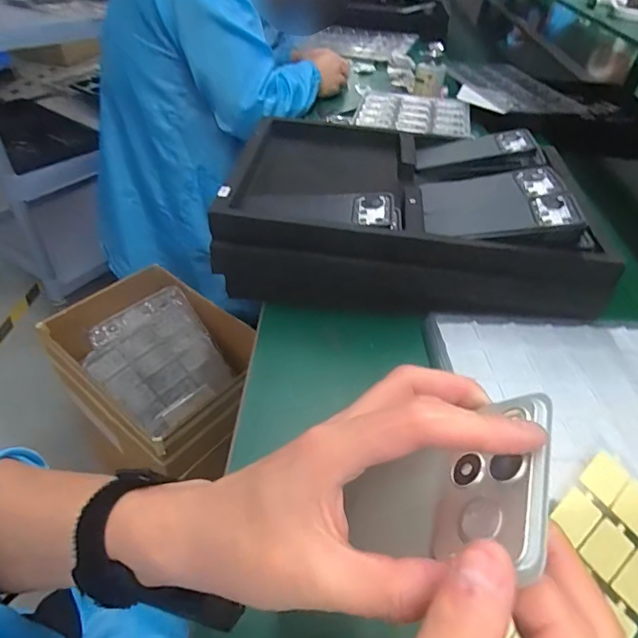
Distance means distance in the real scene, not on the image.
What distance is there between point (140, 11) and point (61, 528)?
941 millimetres

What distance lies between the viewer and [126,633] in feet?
1.315

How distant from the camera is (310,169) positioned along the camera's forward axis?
2.240 feet

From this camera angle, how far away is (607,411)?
0.415 m

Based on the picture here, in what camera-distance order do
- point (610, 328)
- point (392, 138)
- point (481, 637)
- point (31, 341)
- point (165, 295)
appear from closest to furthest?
point (481, 637) → point (610, 328) → point (392, 138) → point (165, 295) → point (31, 341)

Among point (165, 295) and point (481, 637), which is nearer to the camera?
point (481, 637)

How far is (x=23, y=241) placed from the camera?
5.018 feet

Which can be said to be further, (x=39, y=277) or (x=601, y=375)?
(x=39, y=277)

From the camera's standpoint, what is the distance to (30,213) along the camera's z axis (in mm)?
1479

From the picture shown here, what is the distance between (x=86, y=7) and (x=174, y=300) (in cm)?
106.5

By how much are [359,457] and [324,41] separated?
1529 millimetres

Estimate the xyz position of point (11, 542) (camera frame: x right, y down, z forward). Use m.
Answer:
(-0.174, 0.126, 0.258)

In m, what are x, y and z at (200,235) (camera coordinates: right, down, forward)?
(-0.278, -0.197, 1.075)

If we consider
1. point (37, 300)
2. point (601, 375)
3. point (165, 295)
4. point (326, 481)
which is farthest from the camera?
point (37, 300)

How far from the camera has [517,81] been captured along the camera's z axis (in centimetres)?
112.6

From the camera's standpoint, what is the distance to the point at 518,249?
0.468m

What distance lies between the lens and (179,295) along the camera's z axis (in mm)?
1020

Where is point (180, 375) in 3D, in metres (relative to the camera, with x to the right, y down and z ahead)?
(-0.287, 0.118, 0.948)

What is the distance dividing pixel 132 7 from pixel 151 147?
9.86 inches

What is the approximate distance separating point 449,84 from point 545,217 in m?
0.779

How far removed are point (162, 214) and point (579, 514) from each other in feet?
3.345

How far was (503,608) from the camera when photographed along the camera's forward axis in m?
0.131

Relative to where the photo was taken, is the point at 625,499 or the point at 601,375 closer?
the point at 625,499
